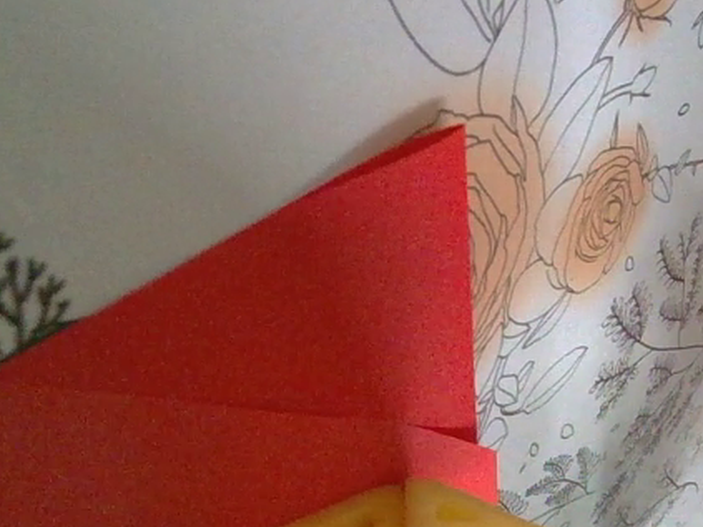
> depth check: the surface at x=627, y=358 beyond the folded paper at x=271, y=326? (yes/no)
Yes.
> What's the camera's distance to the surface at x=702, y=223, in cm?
14.5 cm.
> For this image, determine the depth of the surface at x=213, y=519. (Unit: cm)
6.6 cm.
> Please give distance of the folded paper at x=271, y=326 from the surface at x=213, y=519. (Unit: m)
0.021 m.
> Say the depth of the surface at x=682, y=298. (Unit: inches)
6.1 in.
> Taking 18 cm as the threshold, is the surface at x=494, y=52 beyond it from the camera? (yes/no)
No.
